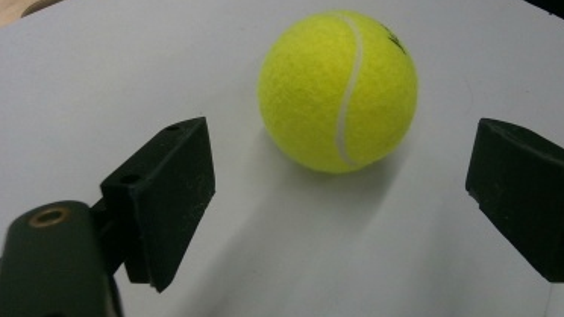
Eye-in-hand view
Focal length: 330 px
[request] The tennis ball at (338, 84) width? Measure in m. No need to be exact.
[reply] 0.06
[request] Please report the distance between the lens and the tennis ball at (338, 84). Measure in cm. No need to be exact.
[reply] 11
